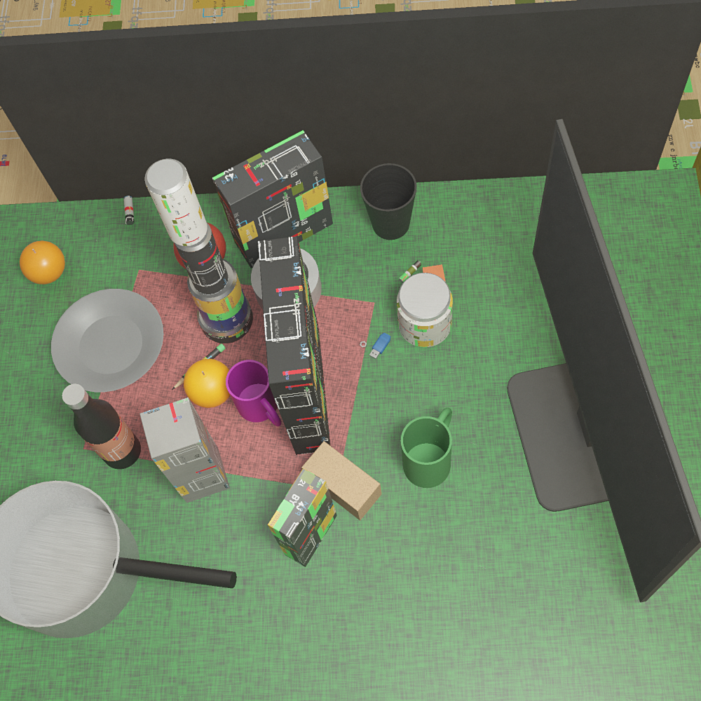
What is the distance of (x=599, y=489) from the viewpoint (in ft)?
4.830

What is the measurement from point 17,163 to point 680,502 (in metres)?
2.157

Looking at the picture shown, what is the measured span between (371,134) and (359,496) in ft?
2.536

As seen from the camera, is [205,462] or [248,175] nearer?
[205,462]

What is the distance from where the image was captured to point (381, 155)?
1982 mm

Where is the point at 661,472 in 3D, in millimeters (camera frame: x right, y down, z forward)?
(340, 134, 1118)

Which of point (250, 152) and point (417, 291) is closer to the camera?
point (417, 291)

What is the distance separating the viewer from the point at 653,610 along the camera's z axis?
4.617 feet

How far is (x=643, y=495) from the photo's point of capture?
1212mm

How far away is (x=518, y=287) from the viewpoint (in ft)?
5.335

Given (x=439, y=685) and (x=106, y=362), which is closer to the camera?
(x=439, y=685)

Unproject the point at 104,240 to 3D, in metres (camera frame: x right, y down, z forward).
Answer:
(-0.414, -0.186, 1.720)

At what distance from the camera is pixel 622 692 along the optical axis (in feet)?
4.484

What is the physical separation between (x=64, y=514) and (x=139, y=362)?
10.18 inches

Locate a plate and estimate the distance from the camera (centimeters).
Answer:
(107, 340), 163.6 centimeters

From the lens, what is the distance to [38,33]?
2.899 metres

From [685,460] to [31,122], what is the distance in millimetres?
1275

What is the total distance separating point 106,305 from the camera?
1653 mm

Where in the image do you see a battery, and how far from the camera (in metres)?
(410, 271), 1.641 metres
